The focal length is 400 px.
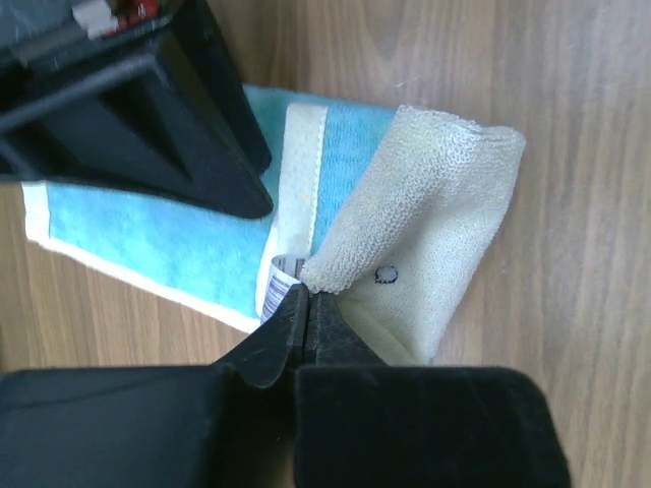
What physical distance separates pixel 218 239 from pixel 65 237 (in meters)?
0.114

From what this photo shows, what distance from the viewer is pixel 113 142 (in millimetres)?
132

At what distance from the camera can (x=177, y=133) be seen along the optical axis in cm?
13.4

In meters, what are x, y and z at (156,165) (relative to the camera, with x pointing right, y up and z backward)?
(-0.062, 0.030, -0.141)

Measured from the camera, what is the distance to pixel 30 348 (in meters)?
0.292

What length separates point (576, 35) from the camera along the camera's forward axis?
0.148 metres

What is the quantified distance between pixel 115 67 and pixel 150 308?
0.171m

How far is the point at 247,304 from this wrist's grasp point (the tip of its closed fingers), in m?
0.077

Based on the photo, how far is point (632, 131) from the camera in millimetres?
148

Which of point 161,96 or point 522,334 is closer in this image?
point 161,96

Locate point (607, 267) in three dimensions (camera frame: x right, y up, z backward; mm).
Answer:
(113, -7, -160)

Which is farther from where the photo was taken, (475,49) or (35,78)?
(475,49)

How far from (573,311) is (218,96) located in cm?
17.6

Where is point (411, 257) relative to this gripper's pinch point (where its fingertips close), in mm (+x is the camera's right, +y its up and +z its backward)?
(37, 13, 2)

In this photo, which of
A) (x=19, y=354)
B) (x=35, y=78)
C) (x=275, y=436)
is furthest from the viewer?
(x=19, y=354)

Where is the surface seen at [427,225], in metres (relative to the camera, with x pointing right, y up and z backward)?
(0.035, 0.009, -0.142)

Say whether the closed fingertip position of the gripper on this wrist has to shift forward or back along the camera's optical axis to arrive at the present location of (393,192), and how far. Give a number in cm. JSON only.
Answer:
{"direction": "back", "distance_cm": 1.9}

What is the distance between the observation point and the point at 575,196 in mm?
159

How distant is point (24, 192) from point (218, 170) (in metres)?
0.187

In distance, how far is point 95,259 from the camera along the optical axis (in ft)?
0.812

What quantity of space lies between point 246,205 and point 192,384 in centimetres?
13.3

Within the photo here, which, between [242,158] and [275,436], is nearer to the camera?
[275,436]

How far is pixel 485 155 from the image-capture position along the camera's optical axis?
12.9 centimetres

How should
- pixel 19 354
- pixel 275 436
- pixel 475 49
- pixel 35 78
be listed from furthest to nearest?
pixel 19 354
pixel 475 49
pixel 35 78
pixel 275 436

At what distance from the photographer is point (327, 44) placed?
17.9cm

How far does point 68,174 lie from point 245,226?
0.085 m

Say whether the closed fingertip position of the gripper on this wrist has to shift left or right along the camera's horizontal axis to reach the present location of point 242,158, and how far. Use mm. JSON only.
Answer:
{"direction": "left", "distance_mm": 26}
